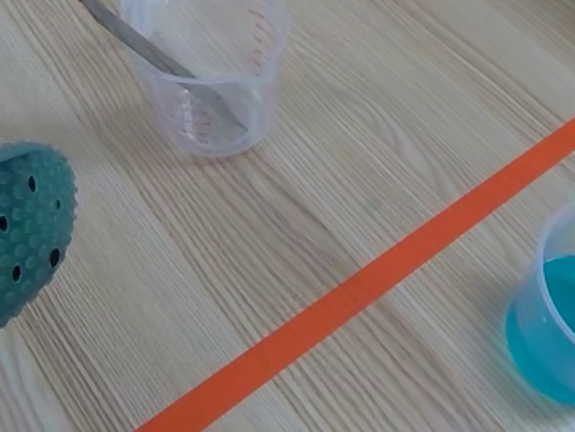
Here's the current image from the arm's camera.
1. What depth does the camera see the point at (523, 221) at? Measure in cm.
Looks like 38.6 centimetres.
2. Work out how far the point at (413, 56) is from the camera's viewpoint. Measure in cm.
I'd estimate 46.2 centimetres.
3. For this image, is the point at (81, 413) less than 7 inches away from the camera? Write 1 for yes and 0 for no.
0
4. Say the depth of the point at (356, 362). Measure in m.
I'd say 0.342 metres.
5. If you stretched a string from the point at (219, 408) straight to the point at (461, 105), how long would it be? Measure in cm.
~26.0 centimetres
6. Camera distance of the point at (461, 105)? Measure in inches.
The camera is 17.2 inches from the point at (461, 105).
